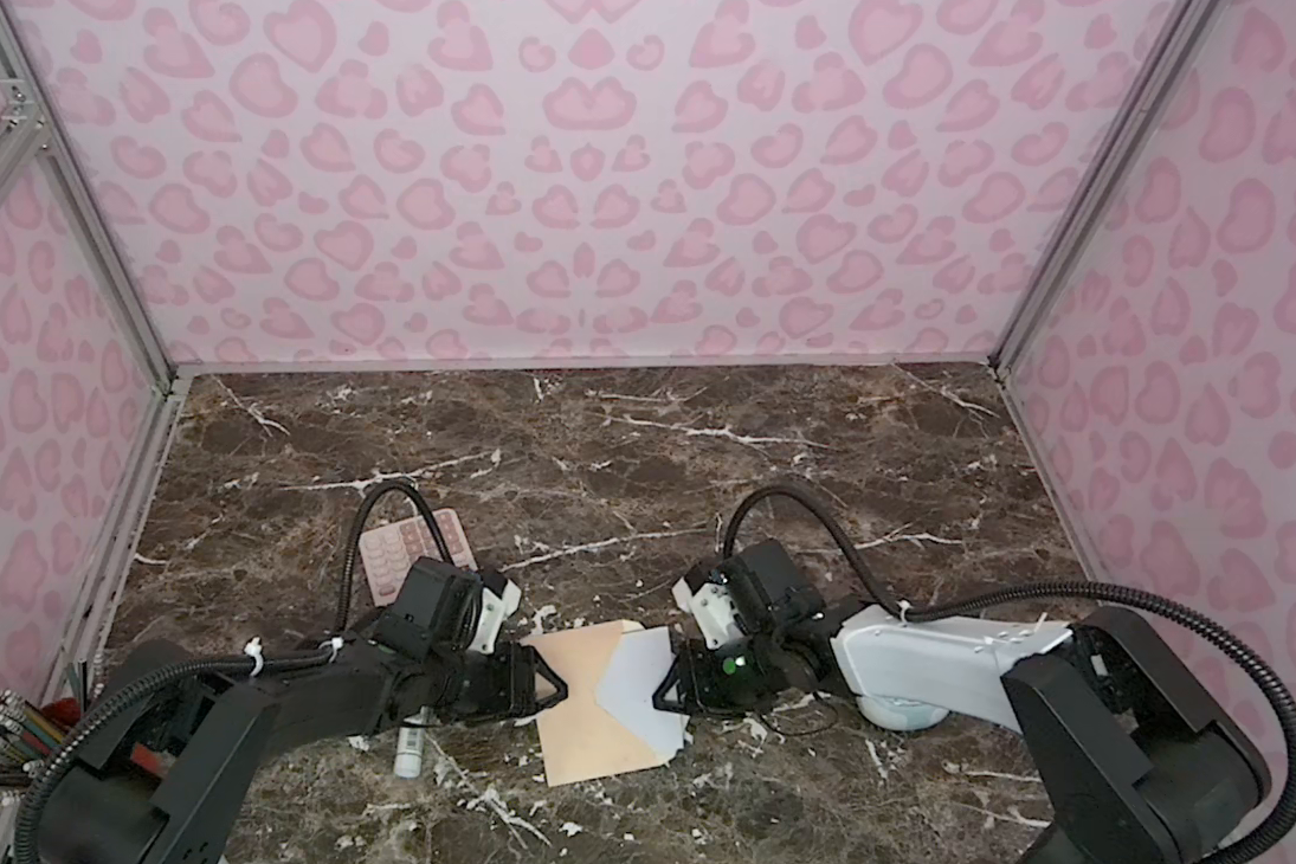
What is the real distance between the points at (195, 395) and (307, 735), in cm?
74.0
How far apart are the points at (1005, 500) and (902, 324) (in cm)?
28.3
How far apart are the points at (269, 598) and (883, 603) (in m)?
0.663
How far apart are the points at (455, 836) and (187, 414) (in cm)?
66.8
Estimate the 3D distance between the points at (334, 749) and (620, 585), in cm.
35.4
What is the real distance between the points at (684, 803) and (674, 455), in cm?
43.3
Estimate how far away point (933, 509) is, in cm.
107.4
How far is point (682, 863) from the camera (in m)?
0.819
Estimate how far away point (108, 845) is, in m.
0.451
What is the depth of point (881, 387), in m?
1.209
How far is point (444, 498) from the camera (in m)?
1.090
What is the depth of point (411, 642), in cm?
74.6
